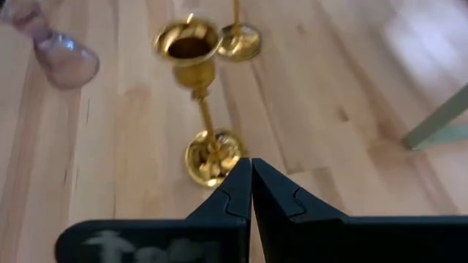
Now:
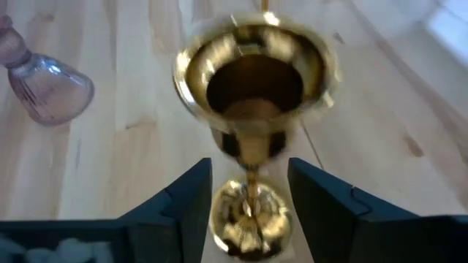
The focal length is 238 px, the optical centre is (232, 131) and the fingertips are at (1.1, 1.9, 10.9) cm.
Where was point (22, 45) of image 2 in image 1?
[46, 25]
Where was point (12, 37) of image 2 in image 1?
[40, 18]
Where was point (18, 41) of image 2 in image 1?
[44, 21]
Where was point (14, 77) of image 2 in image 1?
[38, 49]
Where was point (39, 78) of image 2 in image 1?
[56, 51]
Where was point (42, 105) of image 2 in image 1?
[58, 73]
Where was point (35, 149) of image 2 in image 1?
[54, 107]
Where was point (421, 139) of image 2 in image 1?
[349, 109]
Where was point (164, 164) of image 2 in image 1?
[156, 120]
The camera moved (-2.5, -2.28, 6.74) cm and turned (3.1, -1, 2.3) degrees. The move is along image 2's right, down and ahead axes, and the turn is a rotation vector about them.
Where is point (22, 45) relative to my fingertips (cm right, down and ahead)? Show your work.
In image 1: (46, 25)
Lens distortion: small
With the camera's turn undone = (46, 25) rotated by (-3.1, 1, -2.3) degrees = (53, 48)
Shift in x = 53 - 22 = 31 px
Pixels from centre = 53 - 232 = -179 px
Depth = (focal length * move right - pixels from centre * move ahead) / shift = (238 * (-2.5) - (-179) * 6.74) / 31 = (-595 - (-1206.46)) / 31 = 611.46 / 31 = 19.7 cm
Right of the camera: about -17.6 cm
Down from the camera: about -7.3 cm
Offset = (right, down, depth) - fingertips = (-17.6, -7.3, 19.7) - (1.1, 1.9, 10.9) = (-18.7, -9.2, 8.8) cm
Is that point where the fingertips would close? no
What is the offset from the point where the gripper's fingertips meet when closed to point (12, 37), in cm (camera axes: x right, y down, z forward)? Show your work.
In image 1: (40, 18)
Lens distortion: small
With the camera's turn undone = (40, 18) rotated by (-3.1, 1, -2.3) degrees = (47, 42)
Shift in x = 47 - 12 = 35 px
Pixels from centre = 47 - 232 = -185 px
Depth = (focal length * move right - pixels from centre * move ahead) / shift = (238 * (-2.5) - (-185) * 6.74) / 35 = (-595 - (-1246.9)) / 35 = 651.9 / 35 = 18.6 cm
Right of the camera: about -17.3 cm
Down from the camera: about -7.5 cm
Offset = (right, down, depth) - fingertips = (-17.3, -7.5, 18.6) - (1.1, 1.9, 10.9) = (-18.4, -9.4, 7.7) cm
Is that point where the fingertips would close? no
